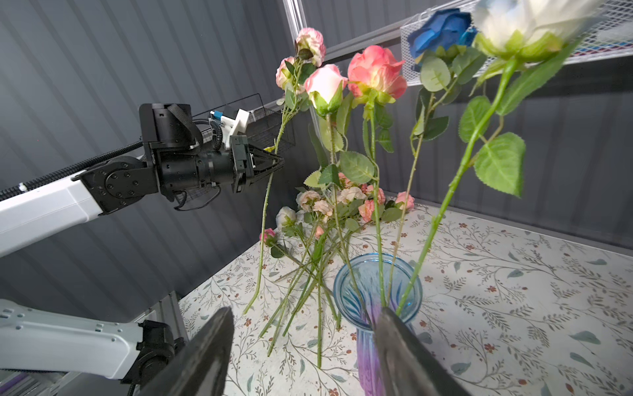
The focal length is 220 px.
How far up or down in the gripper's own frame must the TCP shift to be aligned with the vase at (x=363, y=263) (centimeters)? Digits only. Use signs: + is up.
-12.6
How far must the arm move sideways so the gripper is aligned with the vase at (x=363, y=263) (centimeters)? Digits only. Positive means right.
8.2
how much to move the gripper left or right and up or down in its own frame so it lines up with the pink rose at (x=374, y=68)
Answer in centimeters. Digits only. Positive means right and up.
9.4, 9.3
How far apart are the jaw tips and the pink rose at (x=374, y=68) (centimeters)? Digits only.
29.4
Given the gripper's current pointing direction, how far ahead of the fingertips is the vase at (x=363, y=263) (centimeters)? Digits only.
16.5
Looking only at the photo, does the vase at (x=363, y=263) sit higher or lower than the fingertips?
higher
